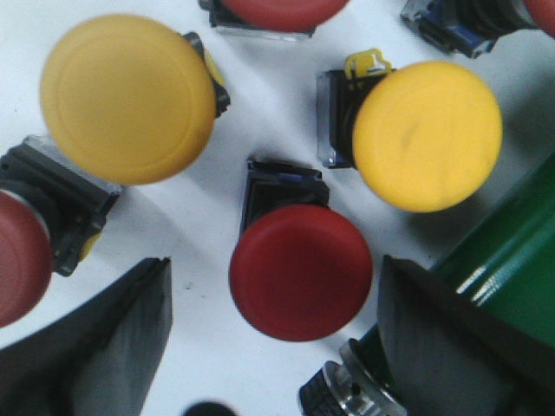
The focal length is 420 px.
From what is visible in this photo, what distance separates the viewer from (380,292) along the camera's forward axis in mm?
124

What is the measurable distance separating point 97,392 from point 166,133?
0.177 feet

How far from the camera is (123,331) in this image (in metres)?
0.085

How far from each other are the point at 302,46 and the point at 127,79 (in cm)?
9.4

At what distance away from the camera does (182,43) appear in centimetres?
9.6

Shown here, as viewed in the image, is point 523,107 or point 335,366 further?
point 523,107

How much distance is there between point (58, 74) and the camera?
0.093 metres

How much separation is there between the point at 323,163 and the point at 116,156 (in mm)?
91

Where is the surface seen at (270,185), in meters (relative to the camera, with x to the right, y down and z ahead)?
(-0.003, -0.001, 0.152)

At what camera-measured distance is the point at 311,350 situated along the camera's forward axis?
8.06 inches

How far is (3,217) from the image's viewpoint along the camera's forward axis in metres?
0.100

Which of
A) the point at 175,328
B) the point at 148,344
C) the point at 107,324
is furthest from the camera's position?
the point at 175,328

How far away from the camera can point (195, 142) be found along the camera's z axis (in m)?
0.101

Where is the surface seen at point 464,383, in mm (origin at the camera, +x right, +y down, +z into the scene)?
(34, 35, 77)

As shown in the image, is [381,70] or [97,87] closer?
[97,87]

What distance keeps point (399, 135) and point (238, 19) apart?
0.211 ft

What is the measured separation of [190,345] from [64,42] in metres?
0.147

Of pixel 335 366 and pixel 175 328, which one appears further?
pixel 175 328

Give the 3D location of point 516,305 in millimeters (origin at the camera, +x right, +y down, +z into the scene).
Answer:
(71, 35, 128)

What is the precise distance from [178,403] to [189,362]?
22 millimetres

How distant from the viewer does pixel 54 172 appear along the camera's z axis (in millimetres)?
141

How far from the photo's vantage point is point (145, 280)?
103 millimetres

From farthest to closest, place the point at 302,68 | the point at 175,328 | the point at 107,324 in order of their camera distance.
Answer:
the point at 175,328
the point at 302,68
the point at 107,324
